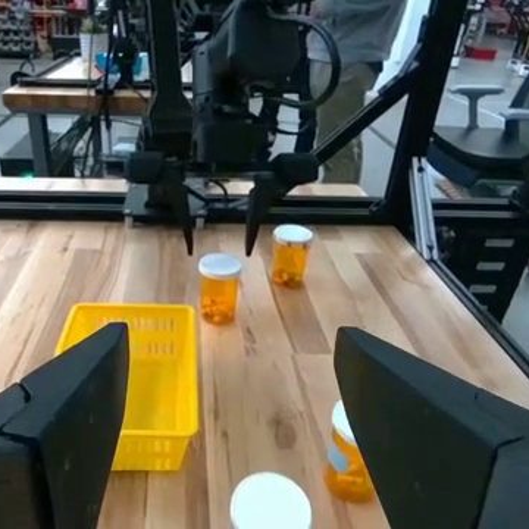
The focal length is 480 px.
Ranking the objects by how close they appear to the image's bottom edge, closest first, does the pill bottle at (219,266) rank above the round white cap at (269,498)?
No

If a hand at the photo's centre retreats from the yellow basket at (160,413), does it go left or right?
Right

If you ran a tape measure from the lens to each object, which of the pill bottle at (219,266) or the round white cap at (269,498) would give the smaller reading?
The round white cap

